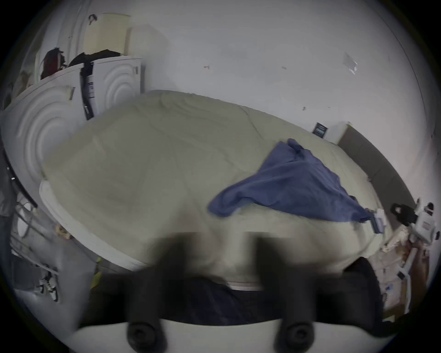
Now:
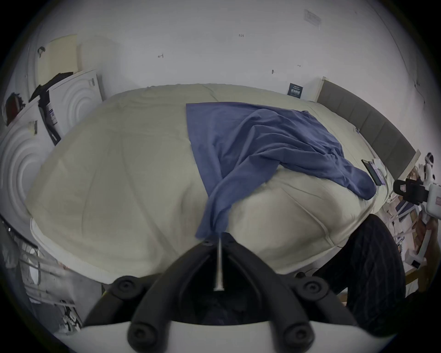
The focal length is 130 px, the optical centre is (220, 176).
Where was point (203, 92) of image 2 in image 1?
[242, 116]
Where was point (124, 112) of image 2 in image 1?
[169, 114]
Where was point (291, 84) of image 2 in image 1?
[317, 123]
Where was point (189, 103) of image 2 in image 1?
[233, 127]
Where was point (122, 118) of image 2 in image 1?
[169, 120]
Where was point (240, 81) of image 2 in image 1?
[273, 111]
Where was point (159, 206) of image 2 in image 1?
[212, 217]
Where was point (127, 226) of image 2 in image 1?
[179, 228]
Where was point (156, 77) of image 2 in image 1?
[198, 85]
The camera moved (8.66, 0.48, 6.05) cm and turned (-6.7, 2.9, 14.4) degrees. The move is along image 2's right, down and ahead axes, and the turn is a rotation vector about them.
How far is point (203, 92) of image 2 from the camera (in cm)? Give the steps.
In image 1: (242, 116)
Lens distortion: too large to triangulate
Estimated depth: about 61.3 cm
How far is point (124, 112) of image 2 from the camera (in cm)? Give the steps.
In image 1: (169, 114)
Lens distortion: too large to triangulate
Estimated depth: about 41.9 cm
